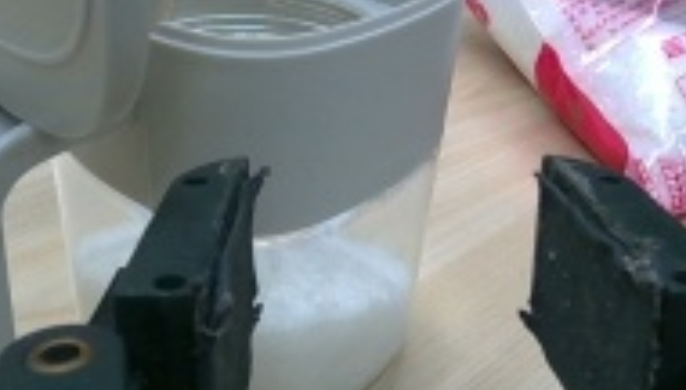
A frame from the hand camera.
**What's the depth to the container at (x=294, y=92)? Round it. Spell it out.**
Twelve centimetres

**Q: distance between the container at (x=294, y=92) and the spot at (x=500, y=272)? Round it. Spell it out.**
Fourteen centimetres

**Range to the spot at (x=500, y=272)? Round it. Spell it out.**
Twenty-four centimetres

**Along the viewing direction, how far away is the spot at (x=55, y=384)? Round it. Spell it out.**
Seven centimetres

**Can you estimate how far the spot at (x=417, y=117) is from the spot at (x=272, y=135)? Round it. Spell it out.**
Three centimetres

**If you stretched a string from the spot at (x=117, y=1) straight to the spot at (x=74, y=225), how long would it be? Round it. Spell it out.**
Nine centimetres

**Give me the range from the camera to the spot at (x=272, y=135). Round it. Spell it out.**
Thirteen centimetres

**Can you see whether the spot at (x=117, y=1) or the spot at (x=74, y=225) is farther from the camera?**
The spot at (x=74, y=225)

